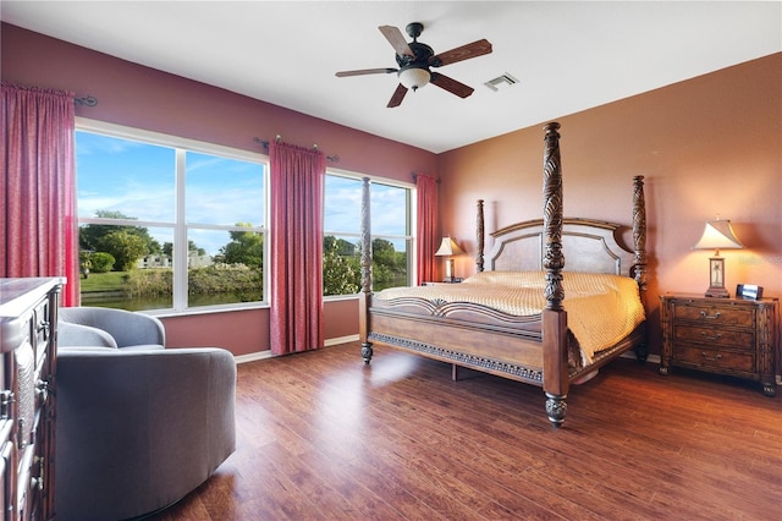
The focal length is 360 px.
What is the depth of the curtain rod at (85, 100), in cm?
303.9
